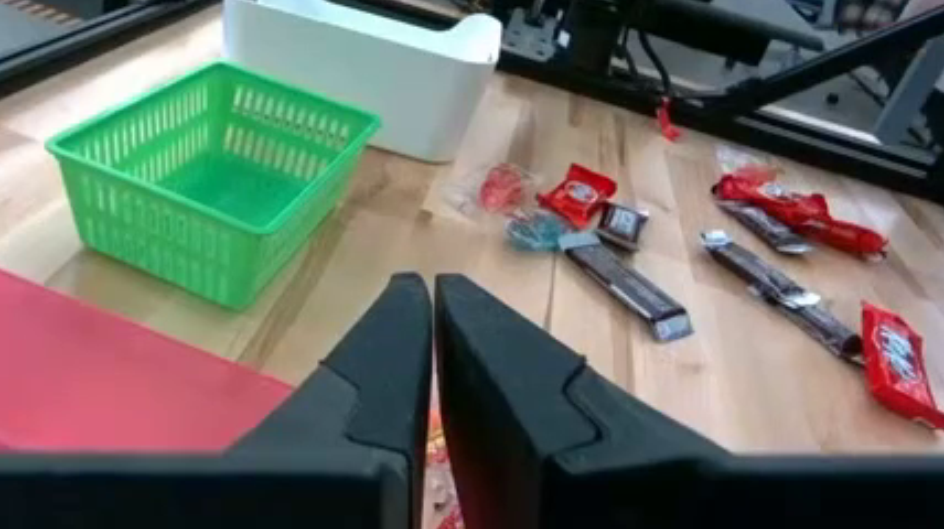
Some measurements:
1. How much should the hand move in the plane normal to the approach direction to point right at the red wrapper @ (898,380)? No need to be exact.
right 27 centimeters, down 17 centimeters
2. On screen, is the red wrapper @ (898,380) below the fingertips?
yes
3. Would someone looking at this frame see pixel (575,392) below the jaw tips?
yes
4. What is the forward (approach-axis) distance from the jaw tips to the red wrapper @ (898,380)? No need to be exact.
around 22 centimeters
